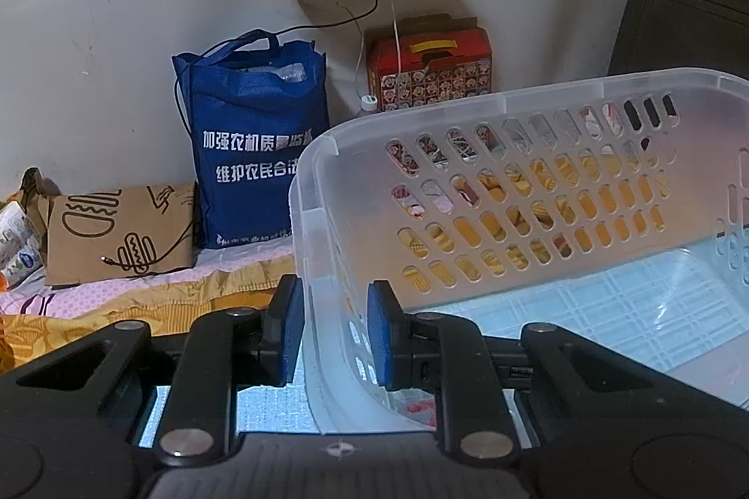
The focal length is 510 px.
Which way should I slide the picture under the crop box to centre the brown paper bag at [122, 233], right or left?
A) left
B) right
B
With the gripper at the image centre, which of its sides is more likely to bump the blue tote bag at [254, 107], right or left?
A) right
B) left
B
